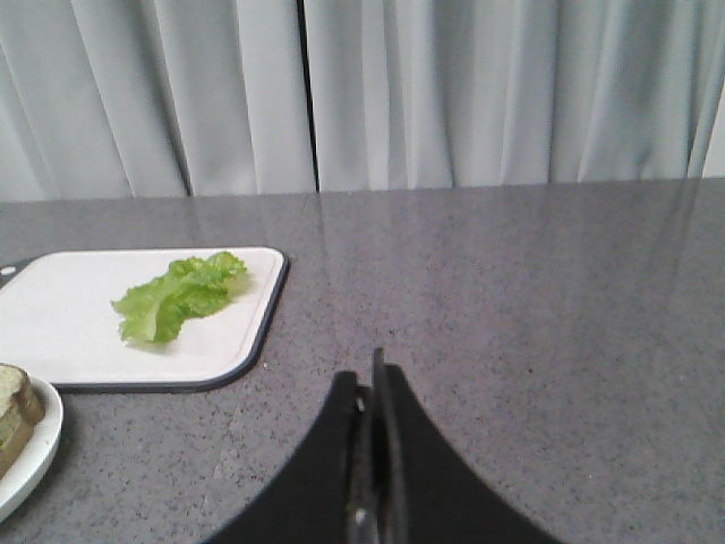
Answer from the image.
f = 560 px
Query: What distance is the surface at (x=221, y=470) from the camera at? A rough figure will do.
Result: The surface at (x=221, y=470) sits about 389 mm away.
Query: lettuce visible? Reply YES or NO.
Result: YES.
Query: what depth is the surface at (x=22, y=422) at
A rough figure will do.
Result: 415 mm or so.
